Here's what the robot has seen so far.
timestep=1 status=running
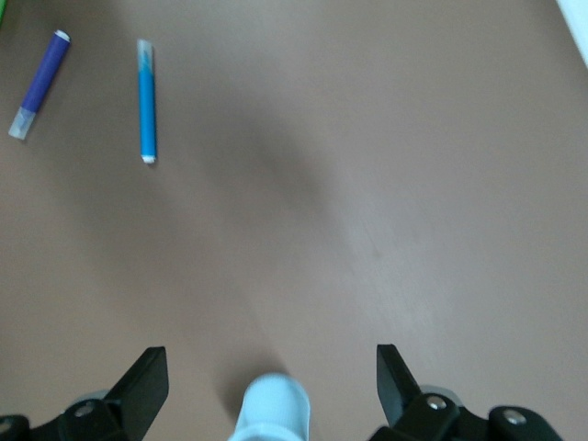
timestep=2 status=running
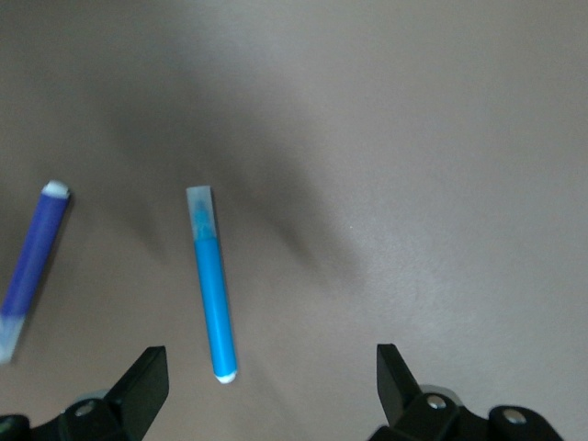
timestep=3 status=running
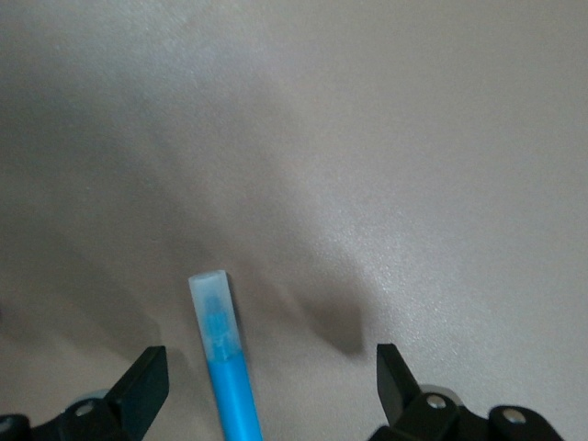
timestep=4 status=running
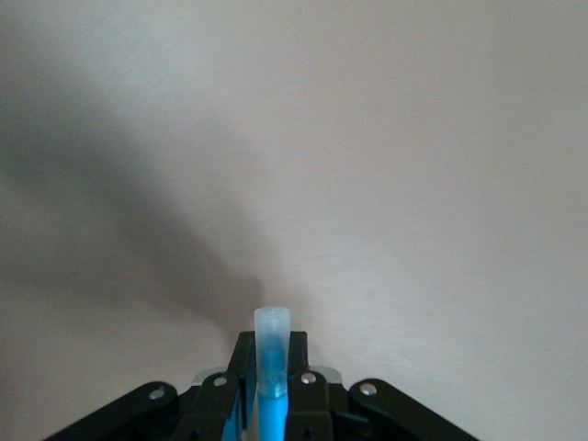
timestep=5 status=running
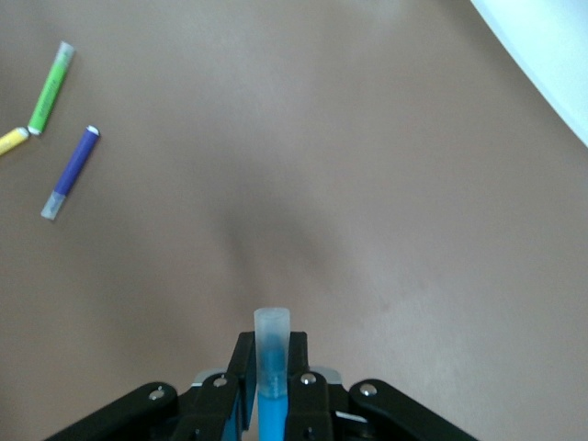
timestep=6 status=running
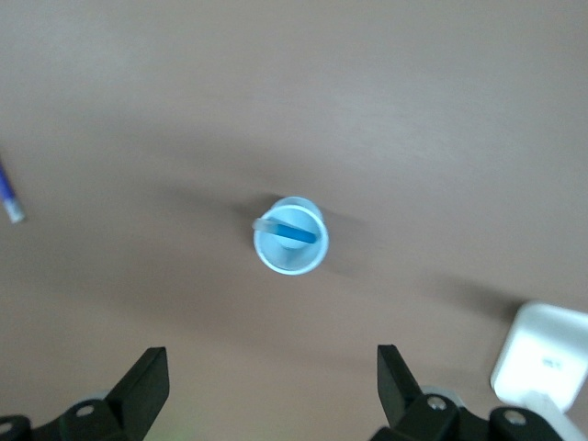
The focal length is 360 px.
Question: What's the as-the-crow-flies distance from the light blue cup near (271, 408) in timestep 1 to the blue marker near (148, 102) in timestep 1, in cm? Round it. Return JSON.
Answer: {"result_cm": 35}

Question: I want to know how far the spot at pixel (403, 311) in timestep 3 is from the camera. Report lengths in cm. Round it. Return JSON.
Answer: {"result_cm": 16}

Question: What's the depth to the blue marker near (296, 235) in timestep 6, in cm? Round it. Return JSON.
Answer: {"result_cm": 49}

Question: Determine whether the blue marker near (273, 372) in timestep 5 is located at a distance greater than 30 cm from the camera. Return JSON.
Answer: {"result": false}

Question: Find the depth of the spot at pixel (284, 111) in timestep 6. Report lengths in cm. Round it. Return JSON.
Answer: {"result_cm": 50}

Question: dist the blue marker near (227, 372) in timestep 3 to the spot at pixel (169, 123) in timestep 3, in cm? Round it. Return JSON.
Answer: {"result_cm": 10}

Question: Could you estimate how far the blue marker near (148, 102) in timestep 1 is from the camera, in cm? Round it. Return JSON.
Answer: {"result_cm": 39}

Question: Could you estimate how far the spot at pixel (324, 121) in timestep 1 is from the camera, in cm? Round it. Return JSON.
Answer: {"result_cm": 39}

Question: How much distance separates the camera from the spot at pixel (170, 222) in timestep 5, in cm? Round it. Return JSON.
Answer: {"result_cm": 44}

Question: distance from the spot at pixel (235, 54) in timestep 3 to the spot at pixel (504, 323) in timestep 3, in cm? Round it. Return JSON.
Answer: {"result_cm": 17}

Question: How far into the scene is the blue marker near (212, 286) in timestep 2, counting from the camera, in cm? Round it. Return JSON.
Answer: {"result_cm": 23}

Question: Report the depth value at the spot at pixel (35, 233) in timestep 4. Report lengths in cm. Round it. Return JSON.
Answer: {"result_cm": 18}

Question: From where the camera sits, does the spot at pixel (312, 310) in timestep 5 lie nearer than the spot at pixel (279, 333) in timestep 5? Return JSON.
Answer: {"result": false}

